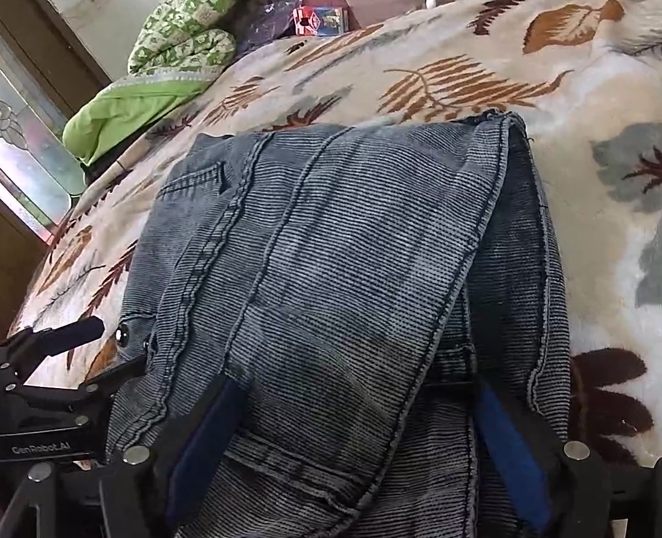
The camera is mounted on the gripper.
Measured in 3D, the distance from pixel [279, 506] to pixel [604, 291] is 132 mm.
Measured in 3D, the distance from pixel [605, 294] to pixel [456, 276] is 65 mm.
The estimated depth of pixel [570, 341] from the camera is 107 mm.
The z-distance from the camera to pixel [396, 487] is 88 mm.
The real-world distance between pixel [570, 341] and pixel [396, 487] is approximately 76 mm.
Along the viewing axis, pixel [424, 28] lies beyond pixel [604, 291] by 268 mm.
Measured from the camera, pixel [605, 294] is 108 mm away.
